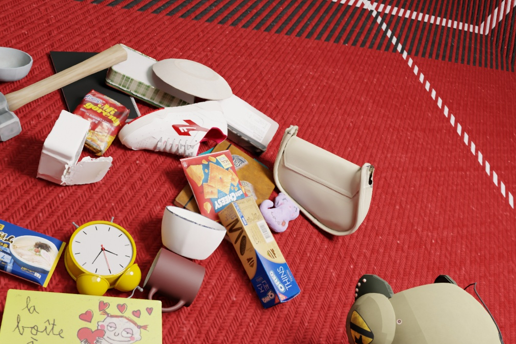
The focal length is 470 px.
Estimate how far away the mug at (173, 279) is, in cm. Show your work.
Edges: (187, 258), (162, 311)
Actual size ≈ 9.7 cm
Size in pixels = √((187 − 162)² + (311 − 258)²) = 59 px
Distance = focal length × actual size / size in pixels = 470 × 9.7 / 59 = 77.3 cm
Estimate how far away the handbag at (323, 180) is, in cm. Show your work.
Edges: (275, 159), (369, 208)
Actual size ≈ 23.5 cm
Size in pixels = √((369 − 275)² + (208 − 159)²) = 106 px
Distance = focal length × actual size / size in pixels = 470 × 23.5 / 106 = 104.2 cm
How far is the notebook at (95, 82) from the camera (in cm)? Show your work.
Edges: (68, 51), (127, 122)
Actual size ≈ 20.2 cm
Size in pixels = √((127 − 68)² + (122 − 51)²) = 92 px
Distance = focal length × actual size / size in pixels = 470 × 20.2 / 92 = 103.2 cm
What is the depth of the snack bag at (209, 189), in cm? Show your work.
Edges: (193, 157), (217, 220)
Actual size ≈ 13.8 cm
Size in pixels = √((217 − 193)² + (220 − 157)²) = 67 px
Distance = focal length × actual size / size in pixels = 470 × 13.8 / 67 = 96.8 cm
